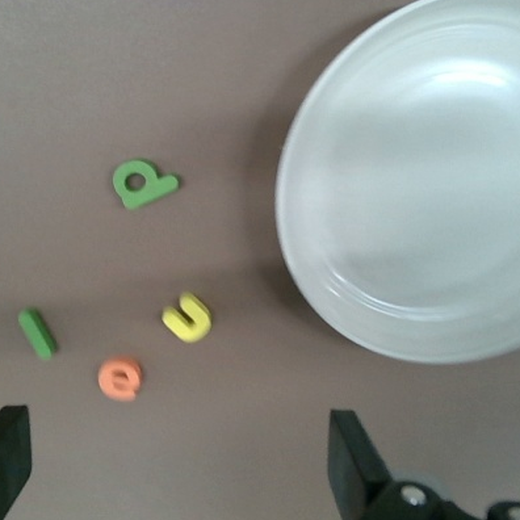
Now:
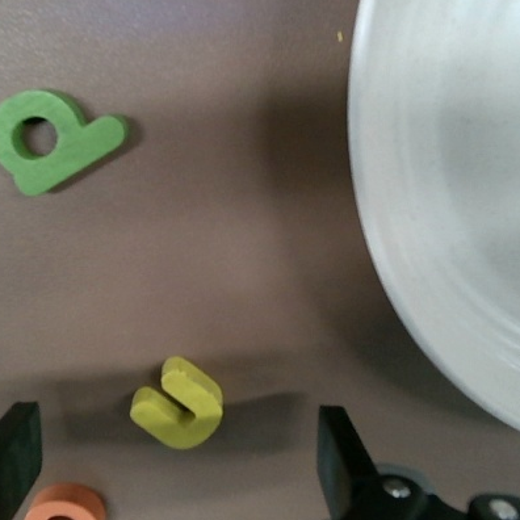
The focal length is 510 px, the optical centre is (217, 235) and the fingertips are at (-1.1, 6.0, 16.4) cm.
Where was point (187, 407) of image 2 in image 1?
[192, 318]
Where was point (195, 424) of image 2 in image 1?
[196, 329]
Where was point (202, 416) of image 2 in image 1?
[200, 325]
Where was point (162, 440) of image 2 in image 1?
[178, 335]
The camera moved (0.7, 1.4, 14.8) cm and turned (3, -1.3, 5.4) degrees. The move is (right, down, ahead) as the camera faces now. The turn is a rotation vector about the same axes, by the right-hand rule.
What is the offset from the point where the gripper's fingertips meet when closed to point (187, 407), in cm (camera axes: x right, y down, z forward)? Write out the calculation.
Same point in image 1: (192, 318)
Lens distortion: small
Without the rotation = (192, 318) rotated by (-3, 1.3, -5.4) degrees = (213, 347)
Shift in y = 347 − 407 = -60 px
Pixels from centre = 347 − 235 = 112 px
Depth = (focal length × move down − pixels from centre × move ahead) / shift = (510 × 1.4 − 112 × 14.8) / (-60) = (714 − 1657.6) / (-60) = -943.6 / (-60) = 15.7 cm
Right of the camera = (x − centre x) × depth / focal length = (187 − 217) × 15.7 / 510 = -0.9 cm
Down from the camera = (y − centre y) × depth / focal length = (407 − 235) × 15.7 / 510 = 5.3 cm
From the fingertips = (right, down, depth) − fingertips = (-0.9, 5.3, 15.7) − (-1.1, 6.0, 16.4) = (0.2, -0.7, -0.7) cm
Would the fingertips close on that exact spot? yes
